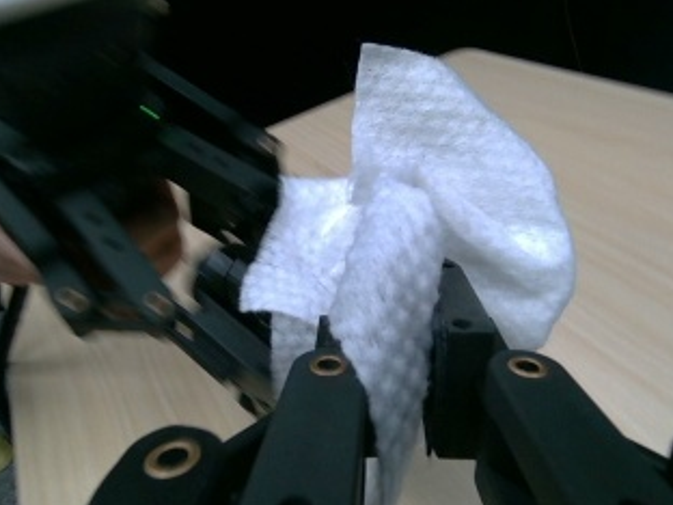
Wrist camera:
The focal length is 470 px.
the crumpled white wipe located at (436, 223) depth estimate (cm):
8.8
more remote of point (195, 195) and point (380, 188):
point (195, 195)
distance from camera to point (205, 335) (cm):
13.5
point (76, 247) ↔ point (380, 188) distance (cm):
10.4
